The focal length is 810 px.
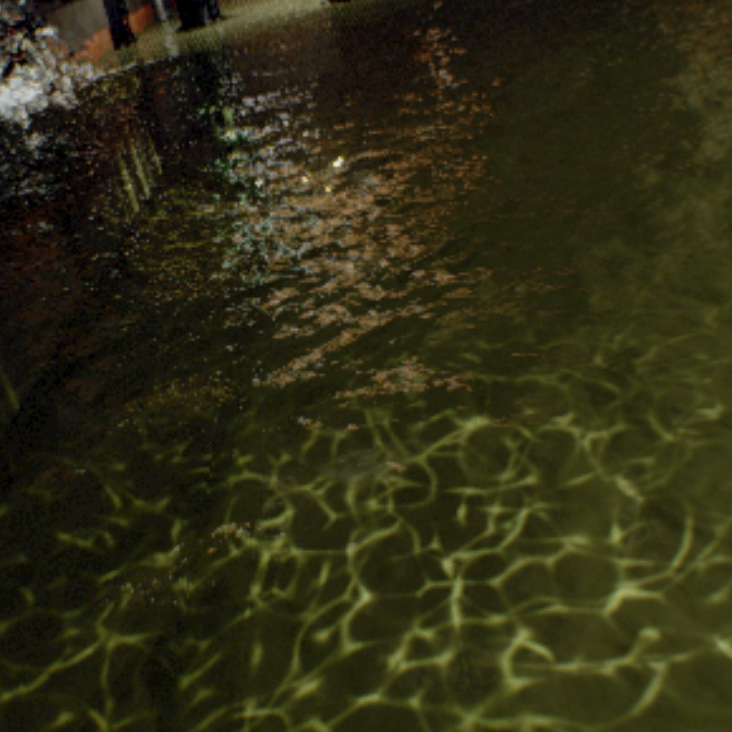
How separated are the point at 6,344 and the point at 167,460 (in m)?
2.58

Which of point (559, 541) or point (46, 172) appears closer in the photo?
point (559, 541)

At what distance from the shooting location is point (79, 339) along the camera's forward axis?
1169 centimetres

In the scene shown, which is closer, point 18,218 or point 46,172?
point 18,218

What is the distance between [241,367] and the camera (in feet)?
38.3

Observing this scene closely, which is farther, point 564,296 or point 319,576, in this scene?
point 564,296

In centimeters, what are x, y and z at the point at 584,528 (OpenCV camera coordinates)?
(198, 149, 808)

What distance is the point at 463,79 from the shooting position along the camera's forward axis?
15.7 metres

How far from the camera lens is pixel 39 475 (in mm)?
9139

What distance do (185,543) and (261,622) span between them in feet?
4.26

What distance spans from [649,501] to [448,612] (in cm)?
219

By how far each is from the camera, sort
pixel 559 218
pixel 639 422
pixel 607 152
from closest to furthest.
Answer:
pixel 639 422 < pixel 559 218 < pixel 607 152

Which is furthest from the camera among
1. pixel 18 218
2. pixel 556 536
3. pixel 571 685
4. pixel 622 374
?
pixel 18 218

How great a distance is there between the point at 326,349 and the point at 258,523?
12.5ft

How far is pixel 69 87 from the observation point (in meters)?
13.0

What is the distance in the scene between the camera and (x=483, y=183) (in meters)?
15.4

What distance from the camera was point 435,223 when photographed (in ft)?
48.1

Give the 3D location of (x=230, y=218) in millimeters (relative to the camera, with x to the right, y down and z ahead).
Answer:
(-2988, -3235, 17133)

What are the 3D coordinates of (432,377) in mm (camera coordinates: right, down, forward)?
(786, 110, 10493)

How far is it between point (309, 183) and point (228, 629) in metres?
12.0

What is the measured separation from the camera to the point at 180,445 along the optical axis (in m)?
9.98

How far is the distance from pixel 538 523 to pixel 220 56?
13034mm

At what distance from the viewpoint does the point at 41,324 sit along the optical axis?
1091cm
